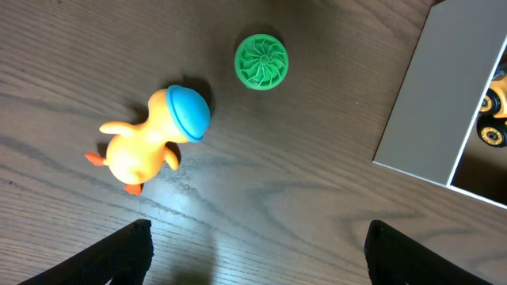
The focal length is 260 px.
Question: how long the blue cap in real life
Answer in millimetres. Tell me briefly.
Answer: It's about 50 mm long.

